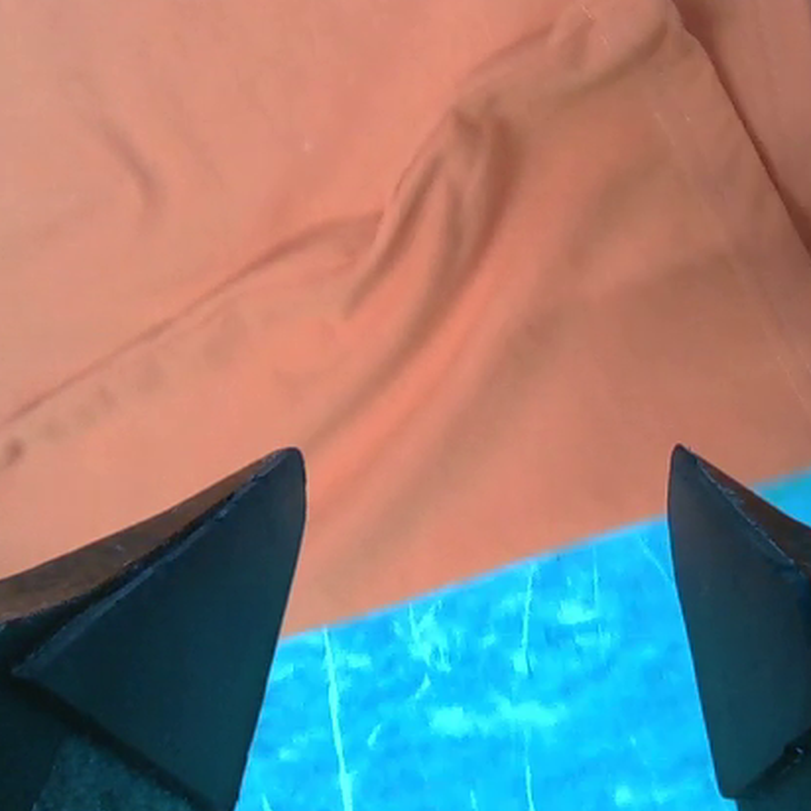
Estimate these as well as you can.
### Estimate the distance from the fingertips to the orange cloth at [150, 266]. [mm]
Around 157 millimetres to the orange cloth at [150, 266].

